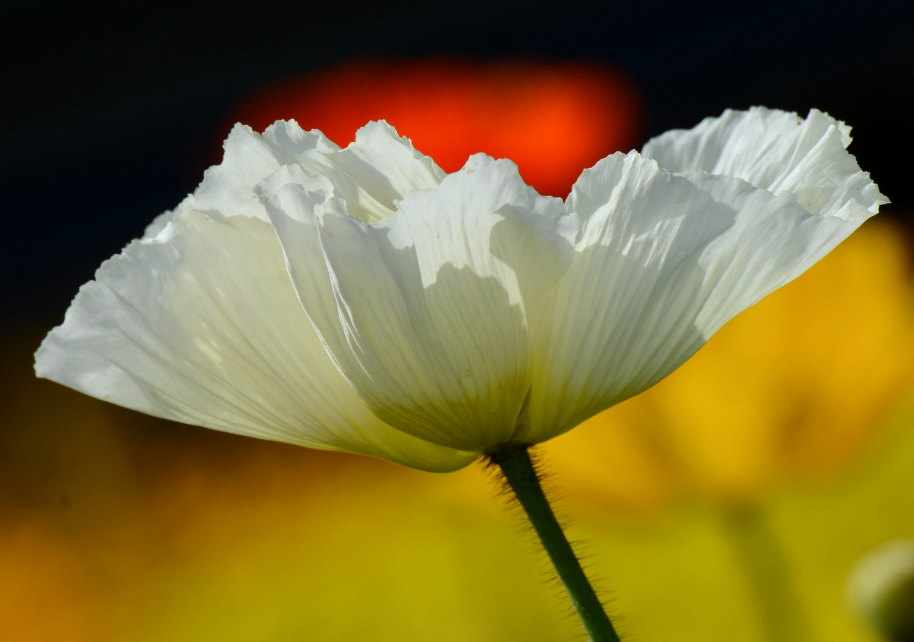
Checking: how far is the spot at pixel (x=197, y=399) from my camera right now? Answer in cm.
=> 14 cm
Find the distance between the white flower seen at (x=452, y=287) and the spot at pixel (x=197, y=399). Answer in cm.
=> 3 cm
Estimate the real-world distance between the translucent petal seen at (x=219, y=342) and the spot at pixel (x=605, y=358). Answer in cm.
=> 4 cm
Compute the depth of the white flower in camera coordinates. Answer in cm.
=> 13 cm
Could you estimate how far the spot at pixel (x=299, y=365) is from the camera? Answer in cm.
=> 13 cm
